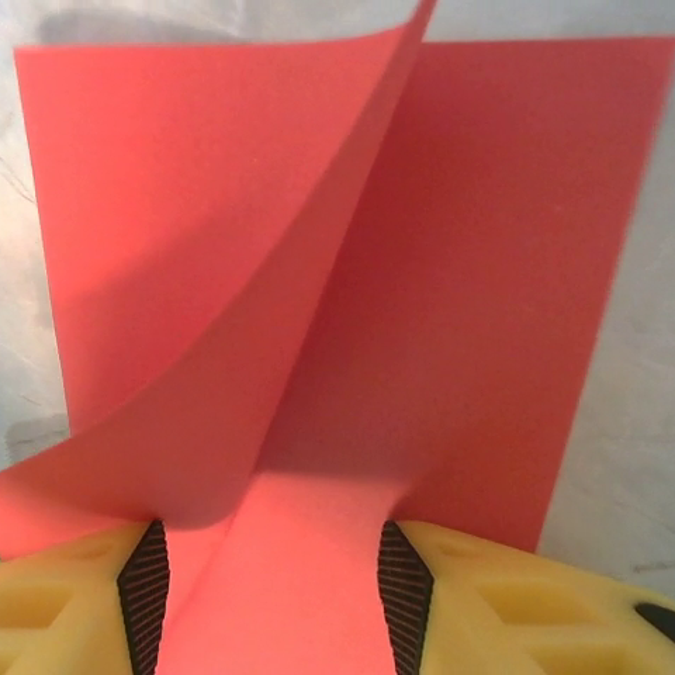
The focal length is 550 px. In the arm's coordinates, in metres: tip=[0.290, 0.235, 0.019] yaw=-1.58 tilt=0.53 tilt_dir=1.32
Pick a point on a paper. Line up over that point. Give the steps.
Paper: at (263, 418)
Where the gripper would land: (279, 540)
Error right in the picture ≈ -0.002 m
Error up in the picture ≈ 0.023 m
Picture right, in the arm's axes = (cos(yaw), sin(yaw)) = (cos(-1.58), sin(-1.58)) = (-0.009, -1.000)
Picture up, in the arm's axes = (-sin(yaw), cos(yaw)) = (1.000, -0.009)
Move = error right × picture right + error up × picture up = -0.002 × (-0.009, -1.000) + 0.023 × (1.000, -0.009) = (0.023, 0.002) m
Target = tip + move = (0.290, 0.235) + (0.023, 0.002) = (0.313, 0.237) m
Length of the move = √(0.023² + 0.002²) = 0.023 m
Lined up before the move (within 0.02 m)? 0.023 ≥ 0.02, so no
